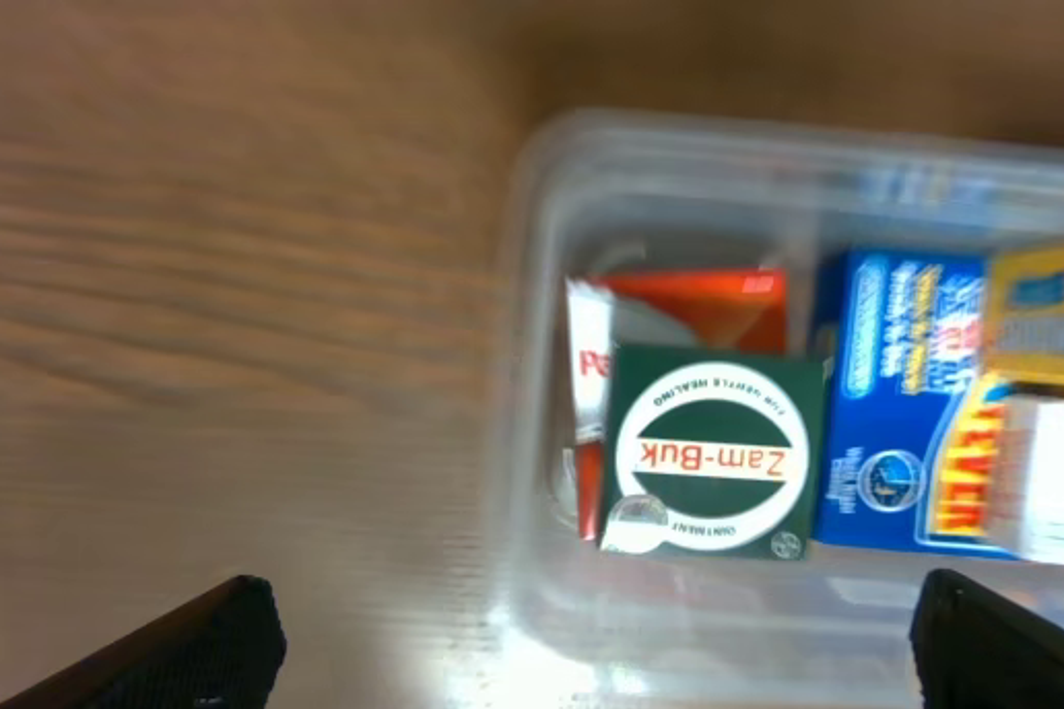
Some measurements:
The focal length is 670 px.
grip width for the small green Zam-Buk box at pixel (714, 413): 6.5 centimetres.
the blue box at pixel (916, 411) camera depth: 23.5 centimetres.
